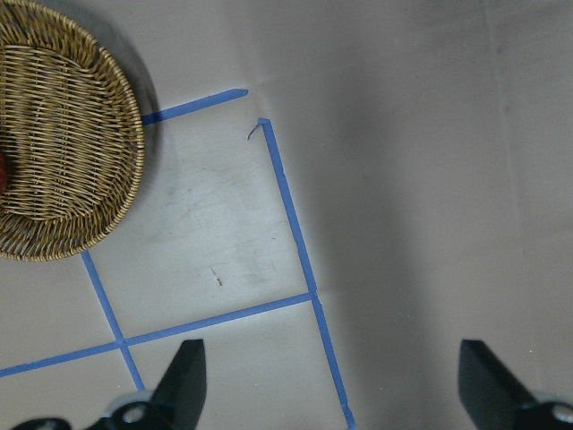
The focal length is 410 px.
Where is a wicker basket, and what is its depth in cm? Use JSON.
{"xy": [72, 130], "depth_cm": 43.4}
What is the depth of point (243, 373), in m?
0.504
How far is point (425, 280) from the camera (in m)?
0.473
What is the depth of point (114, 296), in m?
0.482
